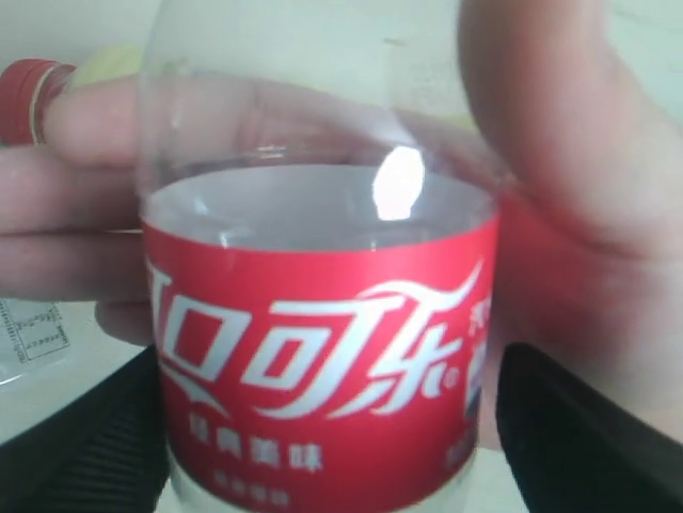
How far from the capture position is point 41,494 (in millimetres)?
63

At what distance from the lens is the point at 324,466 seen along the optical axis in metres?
0.08

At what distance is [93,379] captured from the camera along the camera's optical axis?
254 mm

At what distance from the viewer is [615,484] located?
69mm

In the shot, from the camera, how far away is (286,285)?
7.3 centimetres

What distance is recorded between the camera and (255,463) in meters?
0.08

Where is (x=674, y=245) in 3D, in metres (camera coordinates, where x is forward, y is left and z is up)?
(0.084, -0.053, -0.001)

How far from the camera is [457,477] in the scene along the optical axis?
9.2cm

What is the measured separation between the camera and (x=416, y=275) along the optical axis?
7.6 cm

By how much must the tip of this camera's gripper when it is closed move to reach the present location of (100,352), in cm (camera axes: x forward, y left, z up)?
(13.3, 11.3, -2.3)

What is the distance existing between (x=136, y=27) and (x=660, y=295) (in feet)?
0.80

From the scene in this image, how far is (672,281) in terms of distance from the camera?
0.09m

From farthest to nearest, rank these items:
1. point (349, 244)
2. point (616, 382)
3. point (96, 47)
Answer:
1. point (96, 47)
2. point (616, 382)
3. point (349, 244)

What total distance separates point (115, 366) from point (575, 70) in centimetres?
24.2

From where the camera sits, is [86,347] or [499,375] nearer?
[499,375]

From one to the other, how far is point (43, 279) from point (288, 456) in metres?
0.07

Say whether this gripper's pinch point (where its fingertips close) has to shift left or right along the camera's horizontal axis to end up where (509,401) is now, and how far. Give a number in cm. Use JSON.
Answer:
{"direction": "right", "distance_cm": 3.3}

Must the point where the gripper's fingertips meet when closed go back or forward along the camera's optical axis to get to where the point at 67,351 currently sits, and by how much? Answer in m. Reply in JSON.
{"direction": "forward", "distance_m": 0.135}

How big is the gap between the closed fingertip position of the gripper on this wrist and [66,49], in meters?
0.22

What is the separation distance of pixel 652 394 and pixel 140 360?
9.7 centimetres

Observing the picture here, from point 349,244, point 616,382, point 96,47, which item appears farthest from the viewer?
point 96,47

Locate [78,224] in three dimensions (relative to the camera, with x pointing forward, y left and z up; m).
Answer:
(0.111, 0.055, 0.002)

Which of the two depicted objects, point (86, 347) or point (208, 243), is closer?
point (208, 243)

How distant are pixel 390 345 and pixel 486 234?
2.5 centimetres

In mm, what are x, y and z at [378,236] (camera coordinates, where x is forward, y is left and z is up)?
(76, -6, 0)

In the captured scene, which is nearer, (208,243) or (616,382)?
(208,243)
